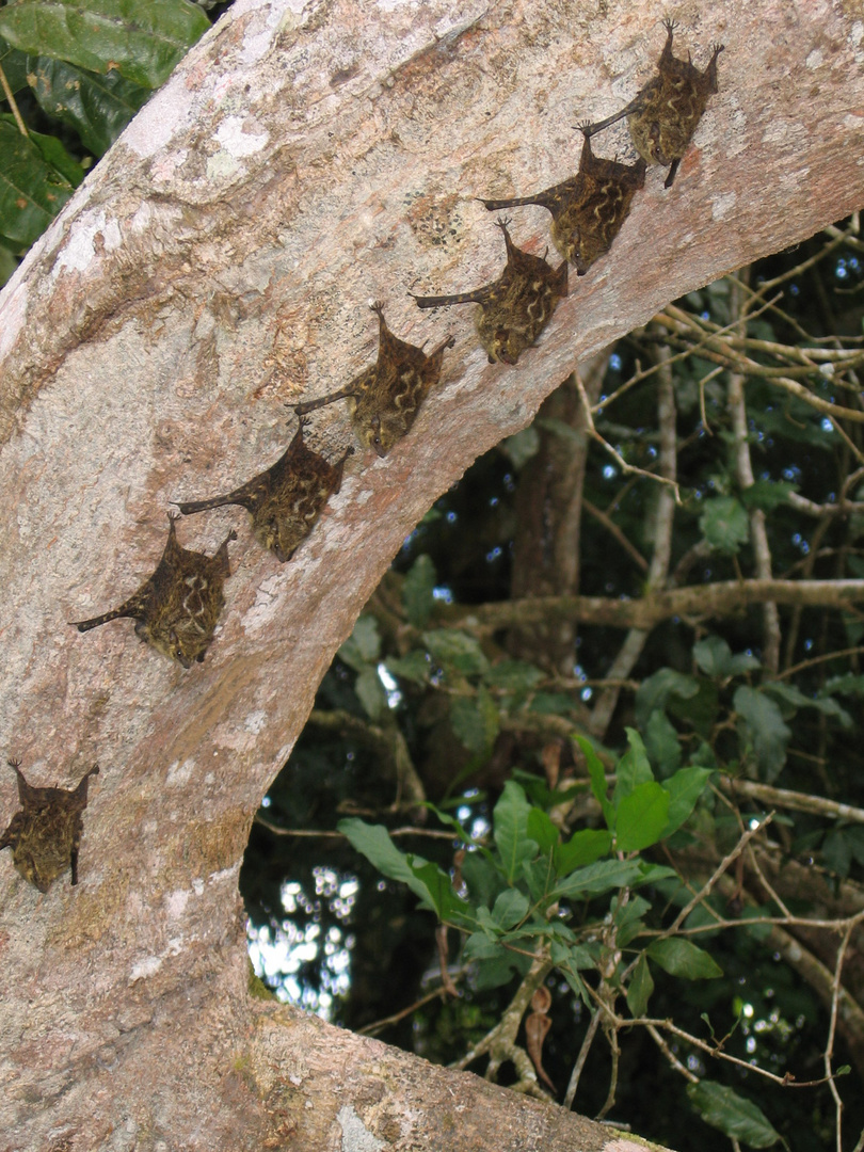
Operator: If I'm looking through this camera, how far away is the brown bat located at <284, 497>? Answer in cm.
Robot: 49.5 cm
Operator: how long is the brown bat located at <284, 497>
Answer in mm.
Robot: 62 mm
